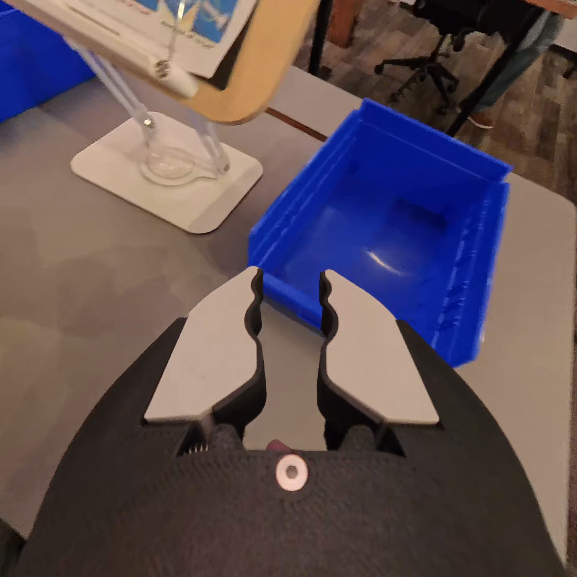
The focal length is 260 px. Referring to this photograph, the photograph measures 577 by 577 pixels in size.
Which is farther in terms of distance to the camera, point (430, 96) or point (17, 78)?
point (430, 96)

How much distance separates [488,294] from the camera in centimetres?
24.1

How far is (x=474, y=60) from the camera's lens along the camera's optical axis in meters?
2.535

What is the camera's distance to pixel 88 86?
444 mm

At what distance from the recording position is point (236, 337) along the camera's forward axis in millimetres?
86

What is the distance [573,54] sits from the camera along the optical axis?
285.4 cm

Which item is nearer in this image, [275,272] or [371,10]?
[275,272]

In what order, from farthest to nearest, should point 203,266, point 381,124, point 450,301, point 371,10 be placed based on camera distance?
point 371,10 → point 381,124 → point 203,266 → point 450,301

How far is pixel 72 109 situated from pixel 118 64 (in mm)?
275

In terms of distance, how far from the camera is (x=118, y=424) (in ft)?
0.203

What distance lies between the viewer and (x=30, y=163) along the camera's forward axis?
1.186ft

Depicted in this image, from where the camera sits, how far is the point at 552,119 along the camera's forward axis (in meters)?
2.250

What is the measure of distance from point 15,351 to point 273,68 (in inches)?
13.58

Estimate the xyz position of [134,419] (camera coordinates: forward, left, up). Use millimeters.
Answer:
(63, 36, -31)

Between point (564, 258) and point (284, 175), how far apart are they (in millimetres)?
464

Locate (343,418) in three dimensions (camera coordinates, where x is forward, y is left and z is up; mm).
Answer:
(72, -15, -35)

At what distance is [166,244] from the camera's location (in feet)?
1.099

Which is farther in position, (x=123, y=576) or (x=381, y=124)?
(x=381, y=124)

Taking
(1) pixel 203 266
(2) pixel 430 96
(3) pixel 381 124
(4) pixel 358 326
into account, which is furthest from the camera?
(2) pixel 430 96

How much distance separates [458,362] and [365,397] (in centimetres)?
20.1

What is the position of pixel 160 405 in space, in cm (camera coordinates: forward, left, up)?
(6.6, 3.1, -2.9)

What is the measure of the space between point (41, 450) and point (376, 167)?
513 mm

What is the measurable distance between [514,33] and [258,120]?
4.589ft
